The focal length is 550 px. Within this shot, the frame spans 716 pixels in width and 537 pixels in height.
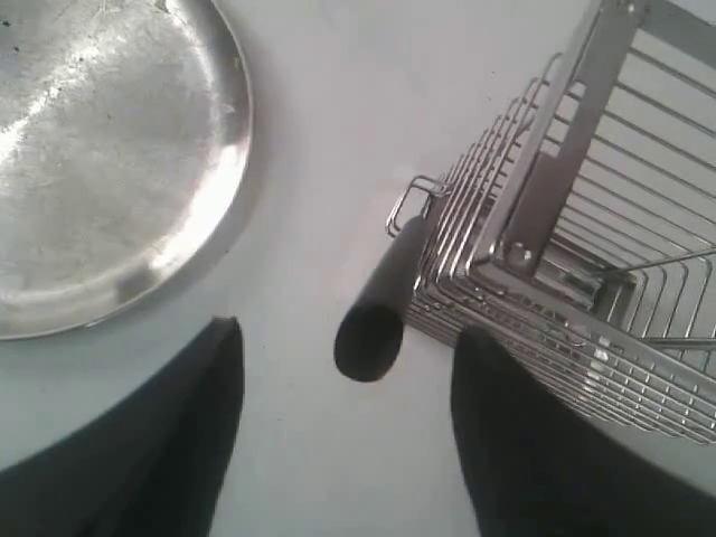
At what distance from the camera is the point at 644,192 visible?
1.326 feet

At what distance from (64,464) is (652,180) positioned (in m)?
0.431

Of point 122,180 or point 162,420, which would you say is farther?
point 122,180

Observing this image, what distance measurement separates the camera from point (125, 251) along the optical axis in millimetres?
343

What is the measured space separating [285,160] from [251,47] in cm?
8.8

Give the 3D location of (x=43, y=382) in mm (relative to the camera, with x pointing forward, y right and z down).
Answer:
(324, -182, 82)

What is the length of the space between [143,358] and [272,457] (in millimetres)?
97

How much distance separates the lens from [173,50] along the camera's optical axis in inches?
14.73

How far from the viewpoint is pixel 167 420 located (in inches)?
3.09

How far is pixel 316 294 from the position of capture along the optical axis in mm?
358

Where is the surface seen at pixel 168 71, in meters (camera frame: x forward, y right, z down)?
(0.372, -0.126, -0.114)

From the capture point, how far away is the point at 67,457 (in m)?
0.070

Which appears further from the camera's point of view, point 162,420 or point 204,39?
point 204,39

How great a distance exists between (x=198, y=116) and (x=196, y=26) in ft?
0.206

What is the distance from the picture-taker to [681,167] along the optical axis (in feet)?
1.364

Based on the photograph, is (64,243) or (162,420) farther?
(64,243)

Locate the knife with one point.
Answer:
(376, 313)

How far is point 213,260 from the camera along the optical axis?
351mm
